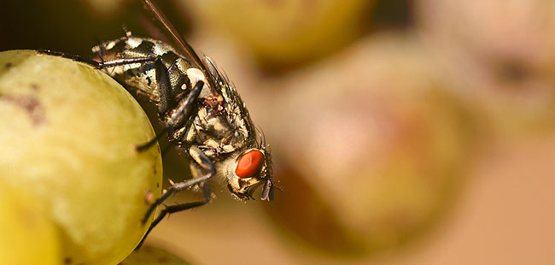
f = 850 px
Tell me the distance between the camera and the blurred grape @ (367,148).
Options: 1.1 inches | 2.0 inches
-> 2.0 inches
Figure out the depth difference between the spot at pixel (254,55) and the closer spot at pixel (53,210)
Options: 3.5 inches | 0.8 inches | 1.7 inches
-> 0.8 inches
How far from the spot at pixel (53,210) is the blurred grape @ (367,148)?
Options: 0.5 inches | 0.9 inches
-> 0.9 inches
